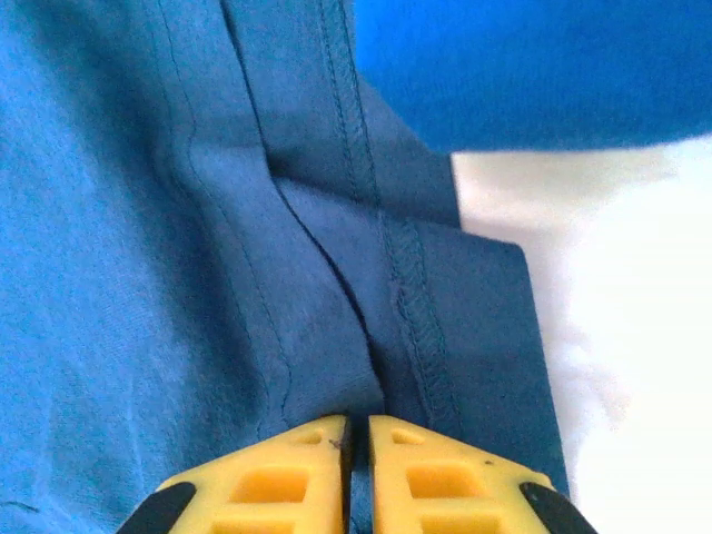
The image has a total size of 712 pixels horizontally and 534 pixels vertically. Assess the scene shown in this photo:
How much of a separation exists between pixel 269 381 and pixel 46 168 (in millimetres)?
77

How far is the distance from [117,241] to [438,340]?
75 mm

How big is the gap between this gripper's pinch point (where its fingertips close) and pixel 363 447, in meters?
0.003

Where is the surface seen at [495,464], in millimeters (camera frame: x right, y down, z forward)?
(22, 30, 69)

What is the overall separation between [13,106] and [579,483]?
0.534 feet

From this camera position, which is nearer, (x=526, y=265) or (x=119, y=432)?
(x=526, y=265)

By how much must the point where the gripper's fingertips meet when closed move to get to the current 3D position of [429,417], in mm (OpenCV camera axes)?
(15, -4, 1)

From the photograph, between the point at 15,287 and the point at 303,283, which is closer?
the point at 303,283

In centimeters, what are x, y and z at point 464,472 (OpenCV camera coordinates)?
(1.7, 3.2, 7.0)

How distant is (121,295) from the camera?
9.8 centimetres

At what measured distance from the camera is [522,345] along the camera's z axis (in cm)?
9.2

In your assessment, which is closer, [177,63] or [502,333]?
[502,333]

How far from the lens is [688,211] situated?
0.086 metres

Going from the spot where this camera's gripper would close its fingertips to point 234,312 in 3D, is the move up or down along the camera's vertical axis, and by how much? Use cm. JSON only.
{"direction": "up", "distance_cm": 2.6}

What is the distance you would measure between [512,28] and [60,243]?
11.3 centimetres

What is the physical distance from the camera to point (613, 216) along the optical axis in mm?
91

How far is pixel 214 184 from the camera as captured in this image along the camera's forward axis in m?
0.106

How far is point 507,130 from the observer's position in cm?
6.3

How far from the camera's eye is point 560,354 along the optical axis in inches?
3.81

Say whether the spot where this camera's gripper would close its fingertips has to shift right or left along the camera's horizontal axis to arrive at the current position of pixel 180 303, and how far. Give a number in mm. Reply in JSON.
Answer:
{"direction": "left", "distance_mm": 39}

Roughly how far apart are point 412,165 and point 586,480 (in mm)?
82

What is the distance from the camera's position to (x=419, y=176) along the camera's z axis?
0.104 metres

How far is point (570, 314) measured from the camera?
9.6 centimetres

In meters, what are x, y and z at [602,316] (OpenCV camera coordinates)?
(0.053, 0.010, 0.093)
